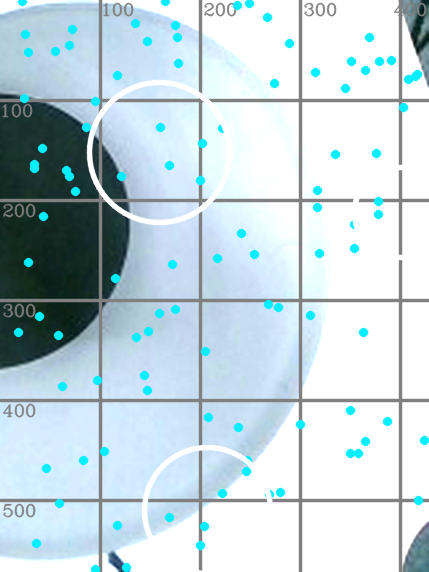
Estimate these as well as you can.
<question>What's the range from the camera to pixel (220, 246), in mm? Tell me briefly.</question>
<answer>Looks like 117mm.</answer>
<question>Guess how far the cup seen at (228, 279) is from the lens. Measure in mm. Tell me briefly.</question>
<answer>Maybe 115mm.</answer>
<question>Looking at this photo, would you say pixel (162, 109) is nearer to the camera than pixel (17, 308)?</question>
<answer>yes</answer>
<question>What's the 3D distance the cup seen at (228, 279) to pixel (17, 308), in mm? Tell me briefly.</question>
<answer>Around 51mm.</answer>
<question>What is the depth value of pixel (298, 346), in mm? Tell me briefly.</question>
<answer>Roughly 99mm from the viewpoint.</answer>
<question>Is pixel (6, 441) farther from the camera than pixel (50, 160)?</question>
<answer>no</answer>
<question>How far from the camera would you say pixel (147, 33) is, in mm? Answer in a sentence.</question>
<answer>Pixel (147, 33) sits about 86mm away.</answer>
